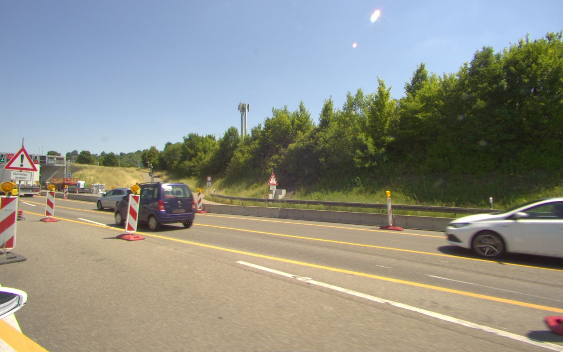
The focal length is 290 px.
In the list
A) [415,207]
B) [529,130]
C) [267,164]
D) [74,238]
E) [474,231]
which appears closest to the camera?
[474,231]

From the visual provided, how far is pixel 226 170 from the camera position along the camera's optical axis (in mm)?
58952

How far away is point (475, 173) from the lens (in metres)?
20.6

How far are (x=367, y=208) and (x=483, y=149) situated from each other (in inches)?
366

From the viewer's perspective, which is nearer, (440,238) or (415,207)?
(440,238)

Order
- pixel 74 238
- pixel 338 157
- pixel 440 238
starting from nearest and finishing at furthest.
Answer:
1. pixel 74 238
2. pixel 440 238
3. pixel 338 157

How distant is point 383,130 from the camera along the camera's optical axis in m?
26.8

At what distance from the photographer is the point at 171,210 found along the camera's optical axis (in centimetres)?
945

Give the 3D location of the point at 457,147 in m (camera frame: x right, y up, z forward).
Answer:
(13.16, 2.42, 21.50)

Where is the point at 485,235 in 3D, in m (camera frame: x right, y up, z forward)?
(4.88, -1.25, 6.89)

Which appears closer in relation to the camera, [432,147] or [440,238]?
[440,238]

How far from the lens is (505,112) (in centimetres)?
1866

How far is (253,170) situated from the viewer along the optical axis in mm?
44717

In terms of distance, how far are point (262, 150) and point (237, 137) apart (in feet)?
55.4

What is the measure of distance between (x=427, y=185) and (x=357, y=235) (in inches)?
559

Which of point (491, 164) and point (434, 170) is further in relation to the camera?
point (434, 170)

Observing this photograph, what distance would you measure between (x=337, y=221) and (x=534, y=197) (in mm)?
12353

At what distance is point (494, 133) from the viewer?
19559 millimetres

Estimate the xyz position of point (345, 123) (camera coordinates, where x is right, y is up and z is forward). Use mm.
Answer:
(5943, 5183, 26974)

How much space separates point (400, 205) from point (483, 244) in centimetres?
1052

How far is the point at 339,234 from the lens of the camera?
394 inches

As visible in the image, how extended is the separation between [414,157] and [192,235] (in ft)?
69.9

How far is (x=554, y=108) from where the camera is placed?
19035 millimetres
